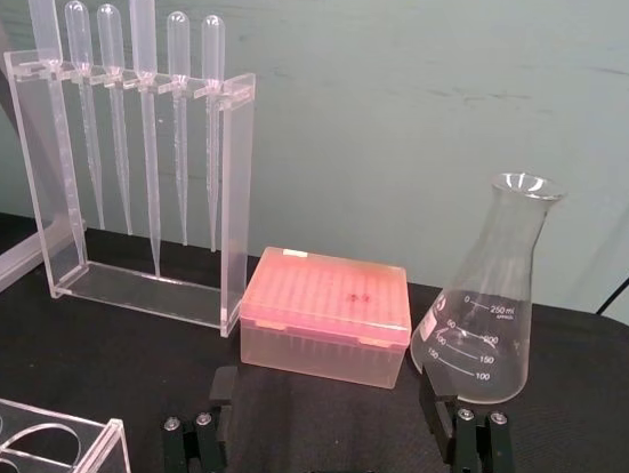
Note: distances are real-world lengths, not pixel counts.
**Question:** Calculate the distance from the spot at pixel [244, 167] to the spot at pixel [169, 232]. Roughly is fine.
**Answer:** Around 22 in.

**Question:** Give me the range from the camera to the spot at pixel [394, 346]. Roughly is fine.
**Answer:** The depth is 12 in.

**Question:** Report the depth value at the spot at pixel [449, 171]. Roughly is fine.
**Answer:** Approximately 28 in.

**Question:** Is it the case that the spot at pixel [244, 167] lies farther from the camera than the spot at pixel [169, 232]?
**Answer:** nope

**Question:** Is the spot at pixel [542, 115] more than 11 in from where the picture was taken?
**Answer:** yep

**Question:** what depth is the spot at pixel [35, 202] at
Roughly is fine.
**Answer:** Its depth is about 13 in.

